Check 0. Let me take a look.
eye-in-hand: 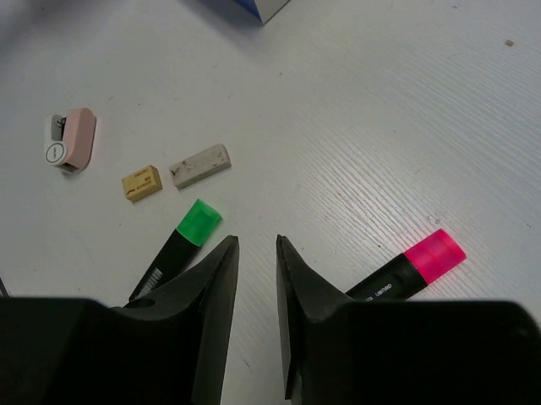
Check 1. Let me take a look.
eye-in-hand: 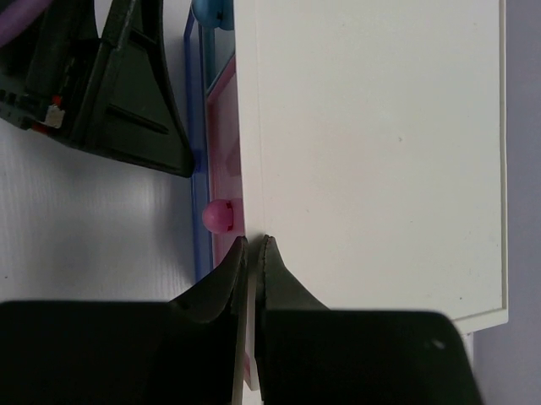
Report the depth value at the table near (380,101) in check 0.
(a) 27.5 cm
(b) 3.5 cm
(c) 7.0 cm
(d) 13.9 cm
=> (a) 27.5 cm
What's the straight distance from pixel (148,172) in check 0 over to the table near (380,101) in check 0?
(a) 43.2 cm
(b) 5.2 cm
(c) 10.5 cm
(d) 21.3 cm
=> (d) 21.3 cm
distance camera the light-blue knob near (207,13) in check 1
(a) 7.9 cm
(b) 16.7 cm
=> (b) 16.7 cm
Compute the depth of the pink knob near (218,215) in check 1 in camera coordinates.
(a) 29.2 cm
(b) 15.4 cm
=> (b) 15.4 cm
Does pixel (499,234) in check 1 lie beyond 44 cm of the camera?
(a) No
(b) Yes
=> (a) No
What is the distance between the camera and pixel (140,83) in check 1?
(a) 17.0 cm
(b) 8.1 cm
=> (a) 17.0 cm
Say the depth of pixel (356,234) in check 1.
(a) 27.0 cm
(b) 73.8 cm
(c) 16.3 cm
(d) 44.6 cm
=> (c) 16.3 cm
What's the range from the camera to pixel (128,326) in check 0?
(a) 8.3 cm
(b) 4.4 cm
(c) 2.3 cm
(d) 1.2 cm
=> (b) 4.4 cm
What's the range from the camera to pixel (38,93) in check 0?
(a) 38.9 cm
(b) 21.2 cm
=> (a) 38.9 cm
